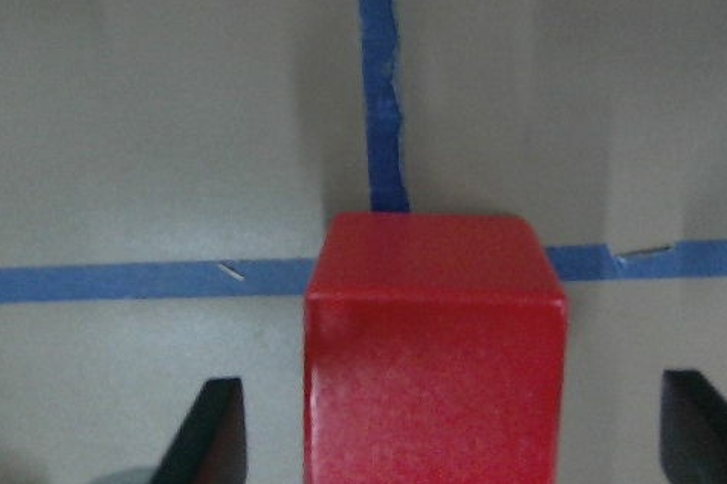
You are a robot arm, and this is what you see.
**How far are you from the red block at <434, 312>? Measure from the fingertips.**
4.1 cm

